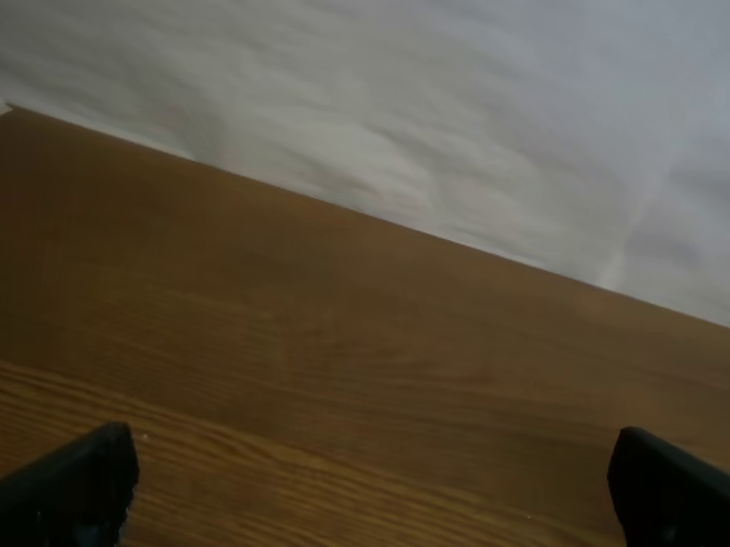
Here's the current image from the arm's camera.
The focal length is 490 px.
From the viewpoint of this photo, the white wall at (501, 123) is 57.2cm away.
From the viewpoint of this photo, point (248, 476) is 28.1cm away.
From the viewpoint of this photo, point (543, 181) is 59.7cm away.
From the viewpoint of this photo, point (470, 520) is 29.3cm away.
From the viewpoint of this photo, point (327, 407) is 34.1cm away.
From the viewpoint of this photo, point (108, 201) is 50.0cm away.
